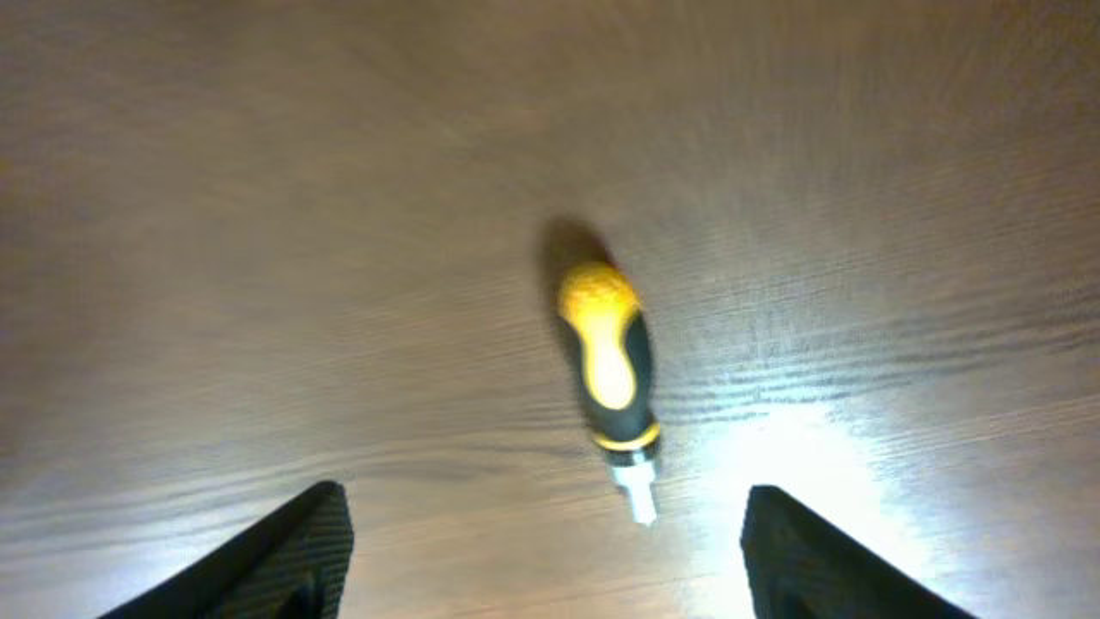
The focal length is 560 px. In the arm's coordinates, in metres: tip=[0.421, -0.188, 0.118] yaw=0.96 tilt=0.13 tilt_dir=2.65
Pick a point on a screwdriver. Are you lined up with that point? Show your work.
Screwdriver: pixel (597, 298)
Spot straight below the gripper: (551, 303)
Offset right in the picture ≈ 0.016 m
Offset up in the picture ≈ 0.010 m
Picture right, in the arm's axes = (cos(yaw), sin(yaw)) = (cos(0.96), sin(0.96)) = (0.574, 0.819)
Picture up, in the arm's axes = (-sin(yaw), cos(yaw)) = (-0.819, 0.574)
Move = offset right × picture right + offset up × picture up = 0.016 × (0.574, 0.819) + 0.010 × (-0.819, 0.574) = (0.001, 0.019) m
Goal = tip + move = (0.421, -0.188) + (0.001, 0.019) = (0.422, -0.169) m
Distance to move = √(0.001² + 0.019²) = 0.019 m
Lined up (within 0.02 m)? 0.019 < 0.02, so yes
